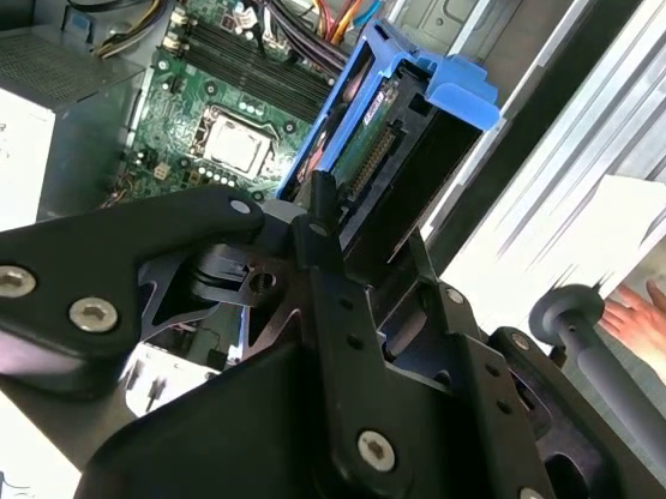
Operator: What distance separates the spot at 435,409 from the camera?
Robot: roughly 86mm
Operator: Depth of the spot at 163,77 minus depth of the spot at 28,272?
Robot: roughly 333mm
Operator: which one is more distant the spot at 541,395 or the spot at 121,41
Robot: the spot at 121,41
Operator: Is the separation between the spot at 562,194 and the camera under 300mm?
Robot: no
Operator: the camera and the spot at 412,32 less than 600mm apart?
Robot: yes
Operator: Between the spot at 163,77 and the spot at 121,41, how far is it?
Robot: roughly 42mm
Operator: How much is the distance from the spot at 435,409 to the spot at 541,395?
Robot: roughly 34mm
